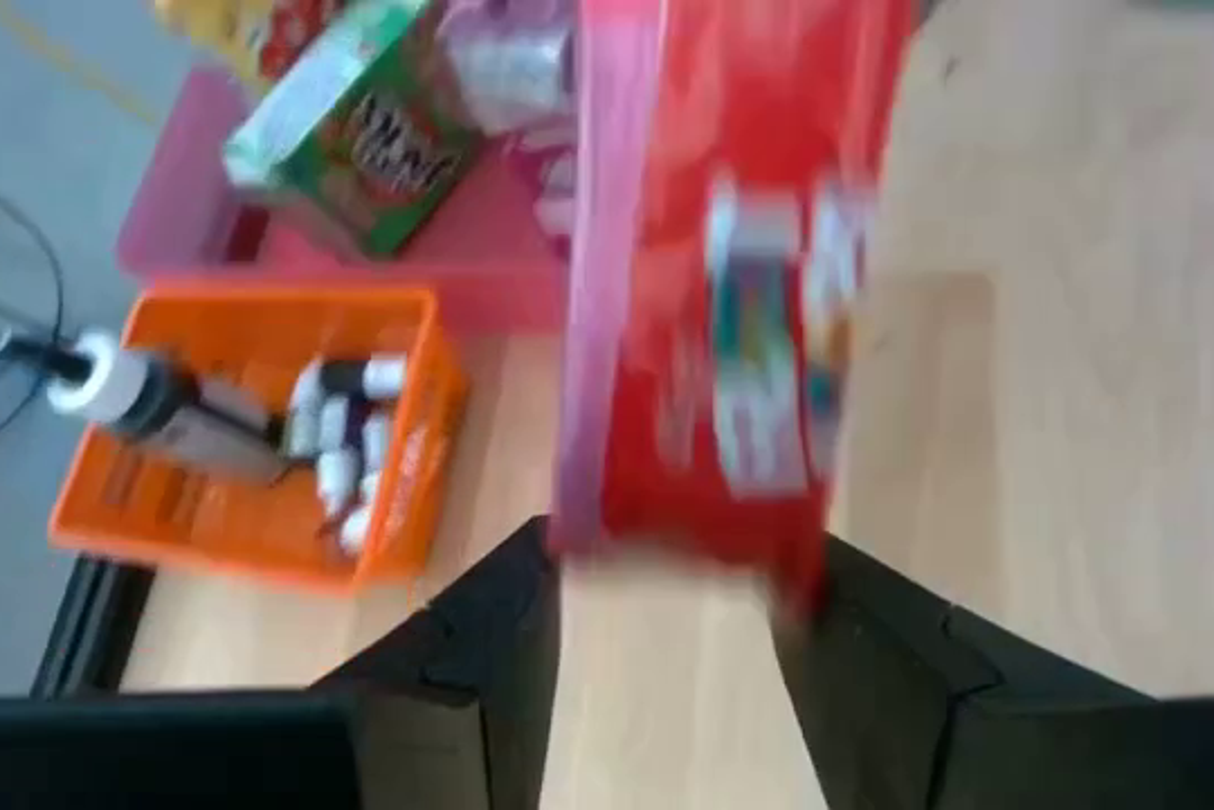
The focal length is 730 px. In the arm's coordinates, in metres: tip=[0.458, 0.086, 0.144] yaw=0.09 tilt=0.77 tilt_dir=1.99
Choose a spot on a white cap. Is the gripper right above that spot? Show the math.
White cap: pixel (100, 401)
Where the gripper would land: (659, 539)
Gap right in the image ≈ -0.211 m
Gap up in the image ≈ 0.072 m
Image right, in the arm's axes = (cos(yaw), sin(yaw)) = (cos(0.09), sin(0.09)) = (0.996, 0.090)
Image up, in the arm's axes = (-sin(yaw), cos(yaw)) = (-0.090, 0.996)
Move = gap right × image right + gap up × image up = -0.211 × (0.996, 0.090) + 0.072 × (-0.090, 0.996) = (-0.217, 0.053) m
New position = tip + move = (0.458, 0.086) + (-0.217, 0.053) = (0.241, 0.139) m
Distance to move = √((-0.217)² + 0.053²) = 0.223 m
Lined up (within 0.02 m)? 0.223 ≥ 0.02, so no
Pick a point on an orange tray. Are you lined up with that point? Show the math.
Orange tray: pixel (149, 514)
Where the gripper would land: (659, 539)
Gap right in the image ≈ -0.245 m
Gap up in the image ≈ 0.047 m
Image right, in the arm's axes = (cos(yaw), sin(yaw)) = (cos(0.09), sin(0.09)) = (0.996, 0.090)
Image up, in the arm's axes = (-sin(yaw), cos(yaw)) = (-0.090, 0.996)
Move = gap right × image right + gap up × image up = -0.245 × (0.996, 0.090) + 0.047 × (-0.090, 0.996) = (-0.248, 0.025) m
New position = tip + move = (0.458, 0.086) + (-0.248, 0.025) = (0.210, 0.111) m
Distance to move = √((-0.248)² + 0.025²) = 0.249 m
Lined up (within 0.02 m)? 0.249 ≥ 0.02, so no
